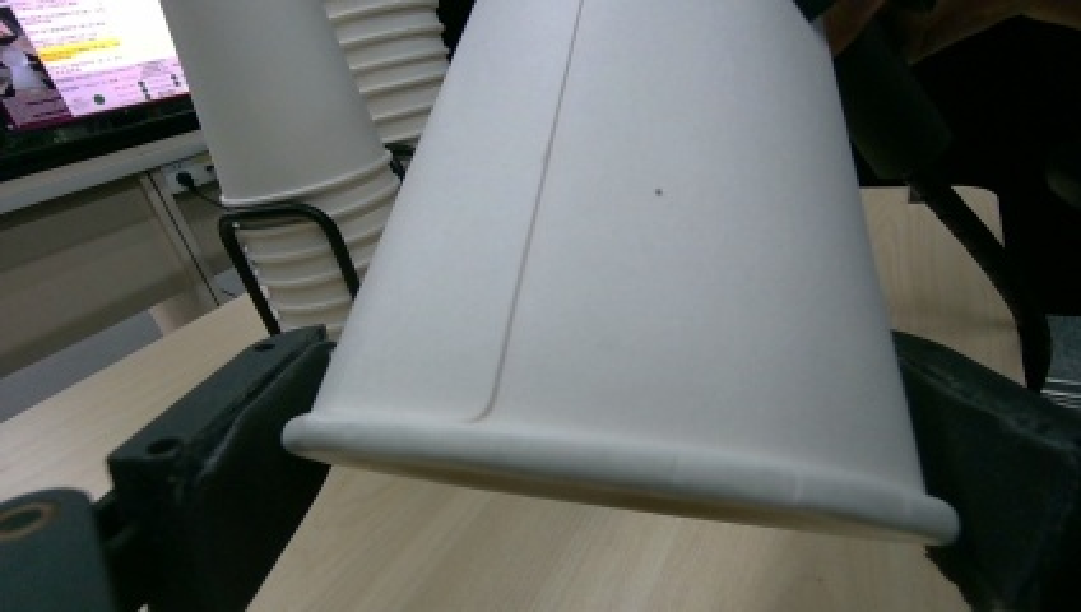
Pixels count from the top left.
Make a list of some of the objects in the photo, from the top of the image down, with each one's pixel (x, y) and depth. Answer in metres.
1. monitor: [80, 80]; 1.456 m
2. black wire cup holder: [233, 220]; 0.265 m

